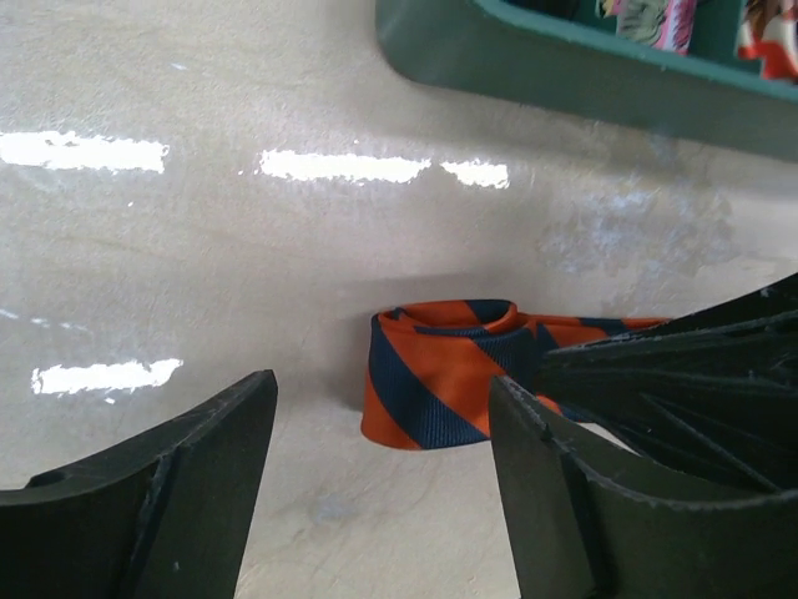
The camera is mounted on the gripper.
Looking at the image, is the green box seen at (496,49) situated on the gripper's left or right? Right.
Do we move right or left to line up with the orange-red navy-striped fabric necktie? It's right for the orange-red navy-striped fabric necktie.
If we only count the gripper's forward direction, how far is the green box from the fingertips? Something like 7.3 cm.
How far does the hand have to reach forward to get level with the orange-red navy-striped fabric necktie? About 2.0 cm.
